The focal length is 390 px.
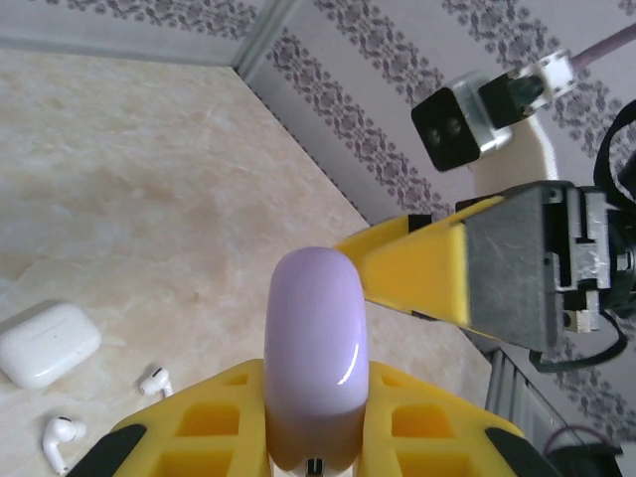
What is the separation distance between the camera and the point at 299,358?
0.222 ft

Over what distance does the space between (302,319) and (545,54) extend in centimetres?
64.4

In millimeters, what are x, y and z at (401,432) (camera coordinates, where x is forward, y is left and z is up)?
(70, -16, -35)

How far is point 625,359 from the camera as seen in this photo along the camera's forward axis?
1.998ft

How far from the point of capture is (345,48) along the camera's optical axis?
0.68m

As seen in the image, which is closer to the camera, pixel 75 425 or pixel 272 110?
pixel 75 425

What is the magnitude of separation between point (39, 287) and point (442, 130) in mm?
305

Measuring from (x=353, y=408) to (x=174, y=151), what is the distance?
1.554 ft

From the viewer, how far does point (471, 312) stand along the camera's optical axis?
0.432 ft

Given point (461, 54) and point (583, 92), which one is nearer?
point (583, 92)

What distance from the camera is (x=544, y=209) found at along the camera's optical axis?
0.505 feet

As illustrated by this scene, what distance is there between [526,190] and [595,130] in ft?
1.75

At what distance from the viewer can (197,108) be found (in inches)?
22.51

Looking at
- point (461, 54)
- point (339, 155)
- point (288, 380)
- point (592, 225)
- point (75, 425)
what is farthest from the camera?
point (339, 155)

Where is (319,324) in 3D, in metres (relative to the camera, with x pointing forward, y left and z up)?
(0.070, -0.001, -0.015)

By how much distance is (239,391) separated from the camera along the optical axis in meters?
0.07

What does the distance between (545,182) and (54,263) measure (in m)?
0.34

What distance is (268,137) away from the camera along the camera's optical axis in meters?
0.65

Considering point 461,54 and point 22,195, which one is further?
point 461,54

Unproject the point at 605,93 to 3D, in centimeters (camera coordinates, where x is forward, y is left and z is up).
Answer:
(52.6, -40.0, 20.1)

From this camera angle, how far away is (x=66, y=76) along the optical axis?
447 millimetres

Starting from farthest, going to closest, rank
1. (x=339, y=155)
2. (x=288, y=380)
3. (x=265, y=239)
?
(x=339, y=155) > (x=265, y=239) > (x=288, y=380)

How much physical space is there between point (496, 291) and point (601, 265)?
0.06m
